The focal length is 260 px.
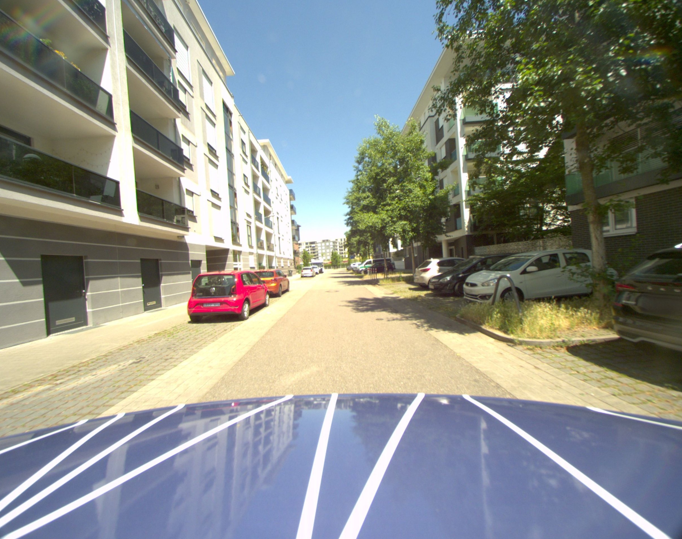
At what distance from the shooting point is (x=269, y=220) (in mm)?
32297

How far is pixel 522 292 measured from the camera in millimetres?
6937

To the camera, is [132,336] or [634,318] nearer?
[634,318]

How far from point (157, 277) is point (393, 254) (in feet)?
132

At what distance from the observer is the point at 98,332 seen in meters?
7.29

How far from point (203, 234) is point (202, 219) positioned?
85 cm

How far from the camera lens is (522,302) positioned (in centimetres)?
697

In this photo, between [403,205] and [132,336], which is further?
[403,205]

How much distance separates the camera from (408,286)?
16217mm

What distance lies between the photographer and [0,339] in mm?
5484

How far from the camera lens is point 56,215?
6419mm

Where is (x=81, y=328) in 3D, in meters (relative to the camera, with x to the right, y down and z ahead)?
(-7.68, 1.74, 7.39)

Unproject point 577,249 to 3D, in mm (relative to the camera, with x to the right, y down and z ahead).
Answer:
(10232, -852, 11303)

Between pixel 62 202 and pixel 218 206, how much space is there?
10.7m

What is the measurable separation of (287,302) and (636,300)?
34.2 ft

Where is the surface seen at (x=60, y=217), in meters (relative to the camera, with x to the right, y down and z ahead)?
(-7.41, -1.37, 6.55)

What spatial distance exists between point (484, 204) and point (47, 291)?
21.7m

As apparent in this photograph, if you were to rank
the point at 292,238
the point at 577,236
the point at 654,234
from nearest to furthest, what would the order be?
the point at 654,234 → the point at 577,236 → the point at 292,238

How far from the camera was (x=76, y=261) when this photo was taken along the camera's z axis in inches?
289

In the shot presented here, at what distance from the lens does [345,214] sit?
3832 centimetres

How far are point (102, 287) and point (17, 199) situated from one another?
335 centimetres

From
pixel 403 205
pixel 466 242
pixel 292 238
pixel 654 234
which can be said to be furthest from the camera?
pixel 292 238

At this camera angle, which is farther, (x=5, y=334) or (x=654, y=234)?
(x=654, y=234)
